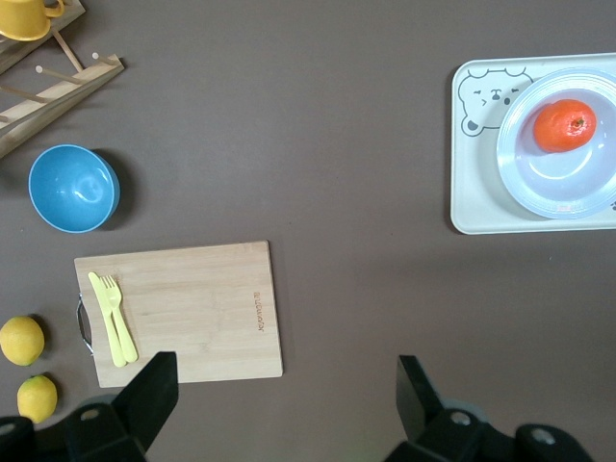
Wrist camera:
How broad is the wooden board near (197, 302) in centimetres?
32.3
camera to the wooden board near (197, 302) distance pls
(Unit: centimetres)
62.9
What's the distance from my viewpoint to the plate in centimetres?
58.9
